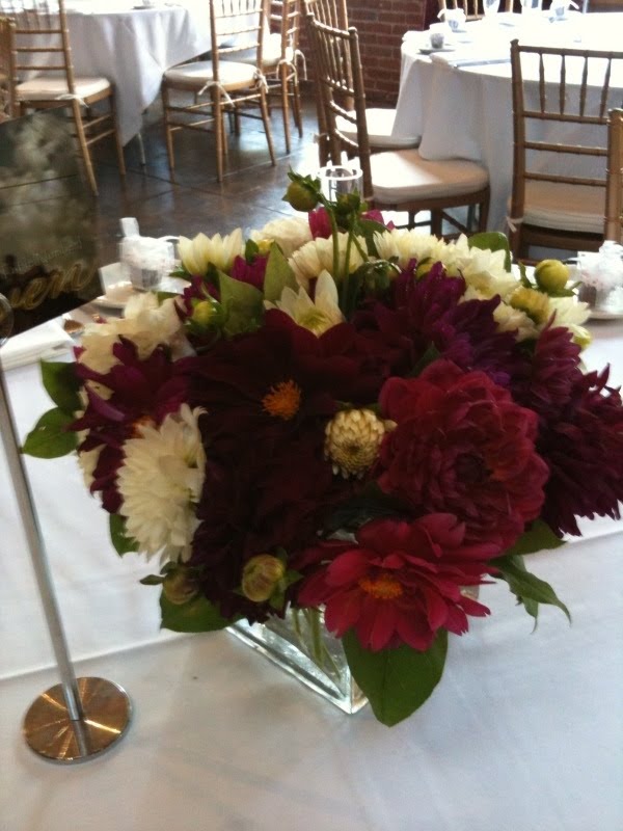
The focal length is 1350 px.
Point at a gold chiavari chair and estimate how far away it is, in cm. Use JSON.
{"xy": [389, 165], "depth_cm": 456.1}
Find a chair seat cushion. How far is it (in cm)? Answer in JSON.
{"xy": [423, 177], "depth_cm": 445.7}
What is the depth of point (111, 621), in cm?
213.2
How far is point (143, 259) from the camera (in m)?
2.611
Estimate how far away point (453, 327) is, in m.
1.874
